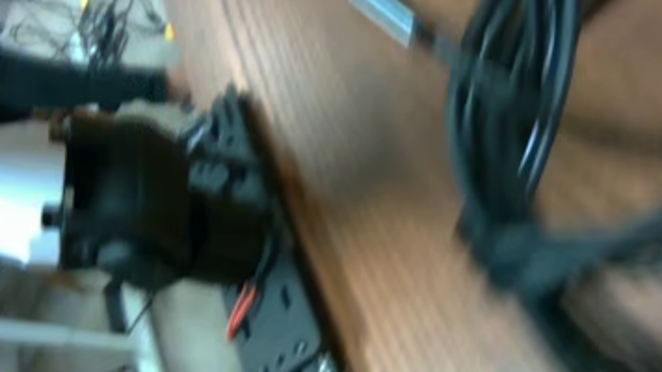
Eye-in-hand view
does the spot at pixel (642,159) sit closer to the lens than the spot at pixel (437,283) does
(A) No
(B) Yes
B
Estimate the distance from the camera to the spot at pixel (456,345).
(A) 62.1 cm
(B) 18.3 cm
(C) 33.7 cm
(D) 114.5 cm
C
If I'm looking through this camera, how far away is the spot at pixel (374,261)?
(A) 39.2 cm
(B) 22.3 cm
A
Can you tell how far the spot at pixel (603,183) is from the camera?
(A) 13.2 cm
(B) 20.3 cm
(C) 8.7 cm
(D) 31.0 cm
D
